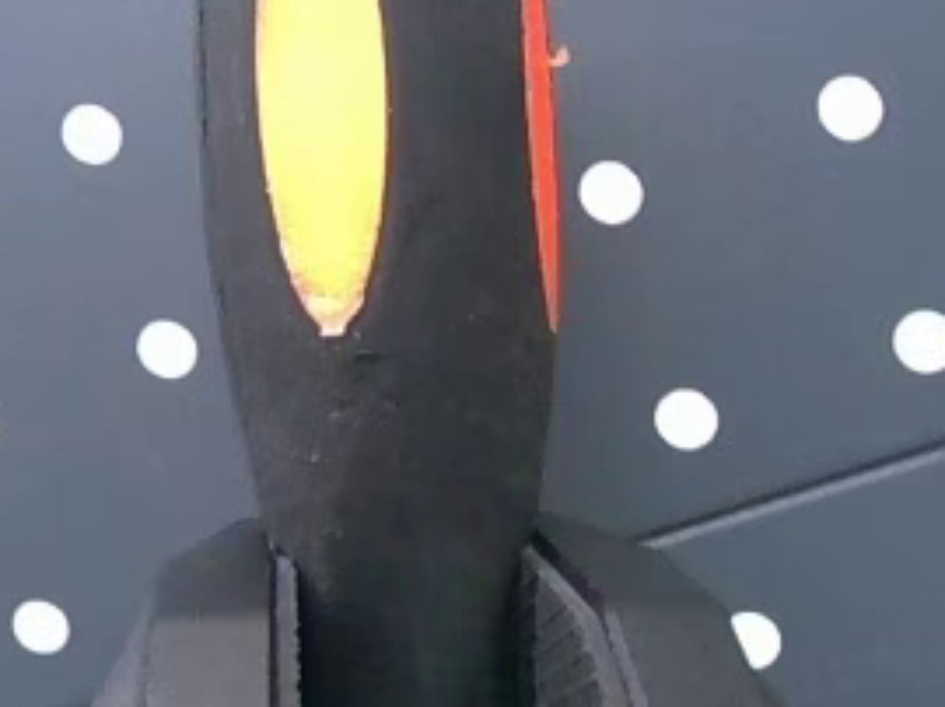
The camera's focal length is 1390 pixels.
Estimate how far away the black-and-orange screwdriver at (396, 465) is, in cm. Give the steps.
Physical size ≈ 1.8 cm
Endpoints: (257, 472), (540, 458)
Size in the image = sqrt((540 - 257)^2 + (472 - 458)^2) = 283 px
Depth = focal length * physical size / size in the image = 1390 * 1.8 / 283 = 8.8 cm
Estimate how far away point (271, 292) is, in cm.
8.8
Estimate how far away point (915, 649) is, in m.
0.145
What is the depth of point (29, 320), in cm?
15.2
